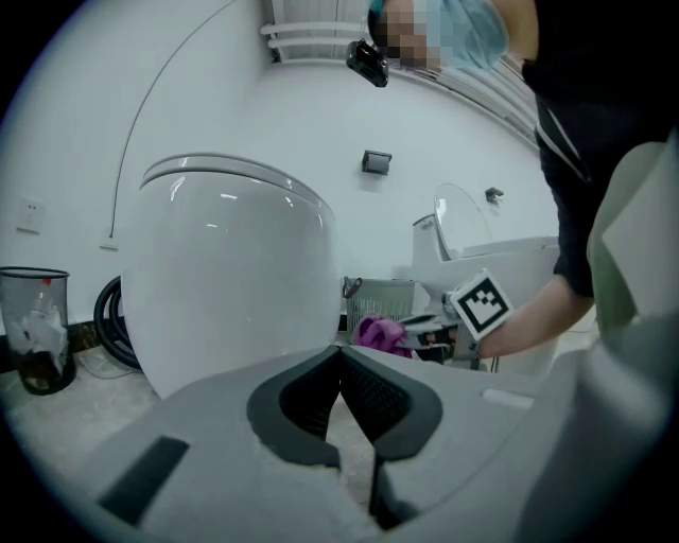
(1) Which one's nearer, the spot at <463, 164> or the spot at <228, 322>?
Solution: spot at <228, 322>
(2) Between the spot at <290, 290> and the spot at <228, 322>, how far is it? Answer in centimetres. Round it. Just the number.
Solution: 7
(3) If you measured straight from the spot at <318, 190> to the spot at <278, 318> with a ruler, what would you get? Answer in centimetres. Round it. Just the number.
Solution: 95
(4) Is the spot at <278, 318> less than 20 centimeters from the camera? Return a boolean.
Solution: True
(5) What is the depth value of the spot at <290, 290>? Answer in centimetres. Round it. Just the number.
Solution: 16
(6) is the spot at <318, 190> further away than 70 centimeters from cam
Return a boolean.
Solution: True
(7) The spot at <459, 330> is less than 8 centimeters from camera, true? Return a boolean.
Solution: False
